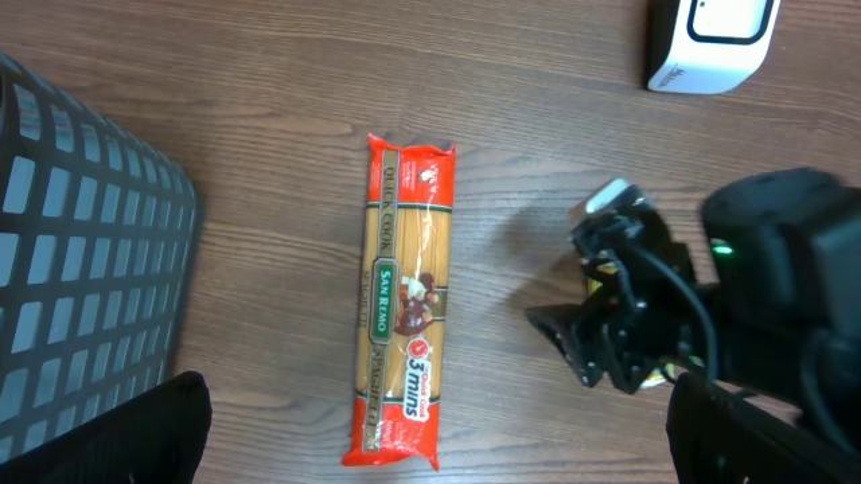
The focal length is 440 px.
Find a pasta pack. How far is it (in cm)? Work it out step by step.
Position in the image: (410, 186)
Opposite edges: (360, 299), (445, 304)
Size in the image = sqrt((445 - 360)**2 + (304 - 299)**2) = 85 px
Real size ~ 8.1 cm
Depth = focal length * real size / size in the image = 440 * 8.1 / 85 = 41.9 cm
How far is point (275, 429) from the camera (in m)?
0.432
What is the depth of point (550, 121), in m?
0.452
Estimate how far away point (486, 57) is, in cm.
45.4
